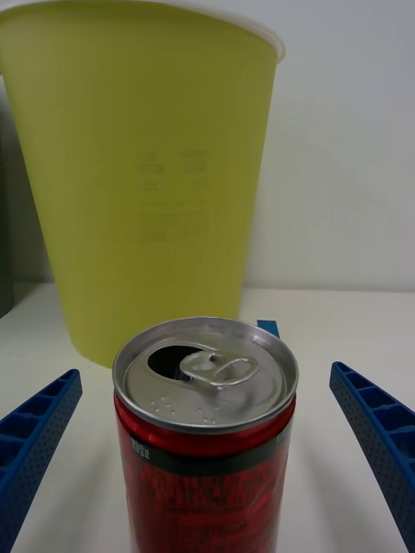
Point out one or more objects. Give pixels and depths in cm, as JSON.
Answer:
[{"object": "light green bin", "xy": [147, 173], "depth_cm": 20.6}]

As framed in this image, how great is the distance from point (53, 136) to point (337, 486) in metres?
0.253

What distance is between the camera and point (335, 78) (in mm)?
338

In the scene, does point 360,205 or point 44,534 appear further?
point 360,205

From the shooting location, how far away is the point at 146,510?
0.091 metres

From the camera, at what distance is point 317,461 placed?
190 millimetres

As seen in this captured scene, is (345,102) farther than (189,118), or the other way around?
(345,102)

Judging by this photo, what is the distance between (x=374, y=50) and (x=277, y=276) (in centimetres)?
25.2

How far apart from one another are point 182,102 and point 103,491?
0.213m

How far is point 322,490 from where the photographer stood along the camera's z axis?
0.570 ft

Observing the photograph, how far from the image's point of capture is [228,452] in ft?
0.252

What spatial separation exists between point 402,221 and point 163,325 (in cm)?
37.5

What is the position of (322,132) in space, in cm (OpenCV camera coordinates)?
(12.4, -15.4, 35.8)

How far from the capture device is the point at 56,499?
0.166 meters

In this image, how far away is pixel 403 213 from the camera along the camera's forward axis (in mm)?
389

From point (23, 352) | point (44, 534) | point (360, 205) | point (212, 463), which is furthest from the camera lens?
point (360, 205)

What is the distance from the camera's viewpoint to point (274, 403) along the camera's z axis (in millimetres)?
84

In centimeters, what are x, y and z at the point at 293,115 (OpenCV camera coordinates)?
(9.1, -16.9, 35.2)
